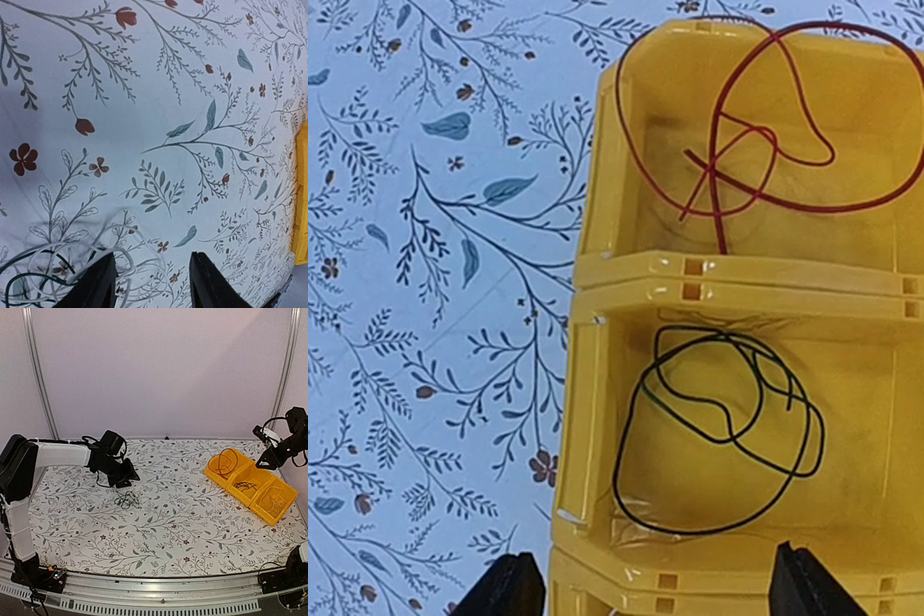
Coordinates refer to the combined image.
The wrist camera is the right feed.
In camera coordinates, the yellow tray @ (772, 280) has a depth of 21 cm.
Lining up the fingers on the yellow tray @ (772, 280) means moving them 5 cm to the right and 1 cm up.
